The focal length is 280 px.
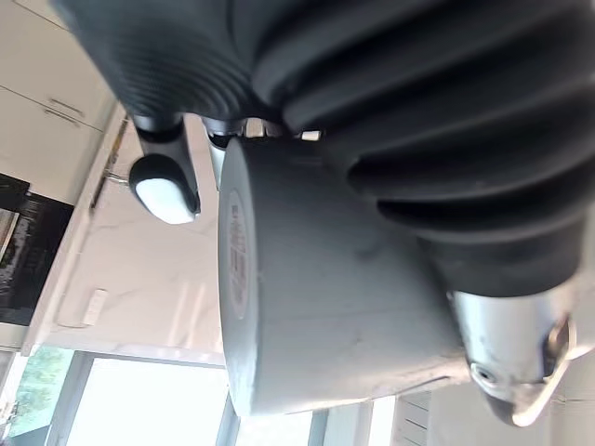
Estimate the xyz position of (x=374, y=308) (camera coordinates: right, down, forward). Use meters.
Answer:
(0.018, 0.021, 0.075)

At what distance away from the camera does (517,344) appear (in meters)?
0.07

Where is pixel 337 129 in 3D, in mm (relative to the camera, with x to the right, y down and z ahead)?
(7, -22, 60)

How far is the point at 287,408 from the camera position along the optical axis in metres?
0.08

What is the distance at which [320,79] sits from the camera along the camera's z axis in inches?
2.11

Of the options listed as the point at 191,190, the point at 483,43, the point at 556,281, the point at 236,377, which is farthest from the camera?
the point at 191,190

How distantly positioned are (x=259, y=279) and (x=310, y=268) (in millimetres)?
13

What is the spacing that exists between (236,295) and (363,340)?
0.04 meters

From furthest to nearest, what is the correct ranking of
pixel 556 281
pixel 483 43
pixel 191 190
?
pixel 191 190 → pixel 556 281 → pixel 483 43

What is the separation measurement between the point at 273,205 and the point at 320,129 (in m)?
0.02

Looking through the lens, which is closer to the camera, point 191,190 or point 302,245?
point 302,245

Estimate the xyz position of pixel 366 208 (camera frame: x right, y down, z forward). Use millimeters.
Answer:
(17, -6, 76)

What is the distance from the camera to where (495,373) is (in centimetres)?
7.7

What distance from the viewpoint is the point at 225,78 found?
6.8 cm

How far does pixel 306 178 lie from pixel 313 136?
0.02 metres

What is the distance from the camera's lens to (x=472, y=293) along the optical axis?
0.07 metres

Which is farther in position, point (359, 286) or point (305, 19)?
point (359, 286)

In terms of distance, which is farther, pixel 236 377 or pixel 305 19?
pixel 236 377

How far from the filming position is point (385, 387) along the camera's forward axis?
83mm

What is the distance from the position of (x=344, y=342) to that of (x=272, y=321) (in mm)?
20

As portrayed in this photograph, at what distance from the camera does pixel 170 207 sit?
0.361ft

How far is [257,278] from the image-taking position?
0.07 meters

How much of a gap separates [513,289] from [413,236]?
25 millimetres
